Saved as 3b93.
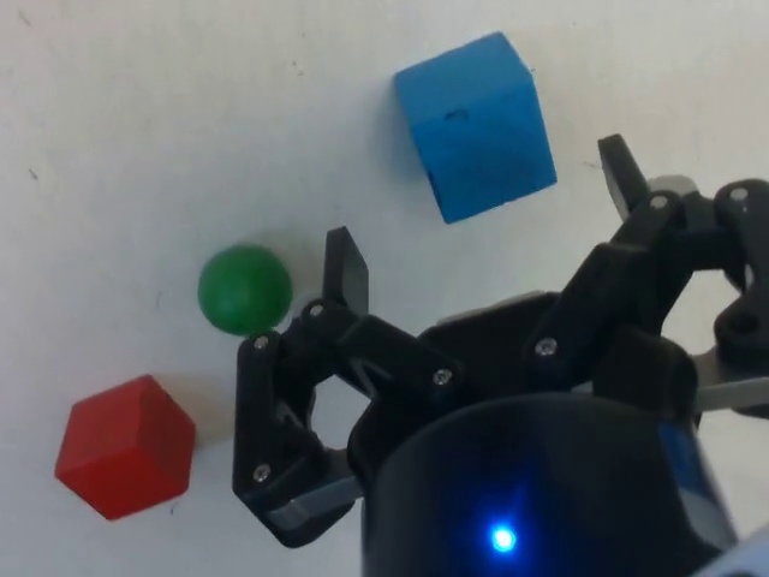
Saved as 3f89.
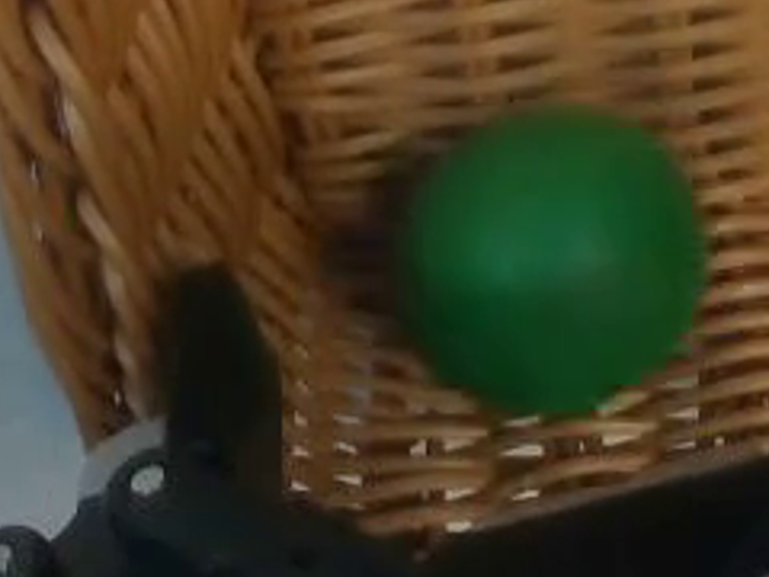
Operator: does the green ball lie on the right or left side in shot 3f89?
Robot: Right.
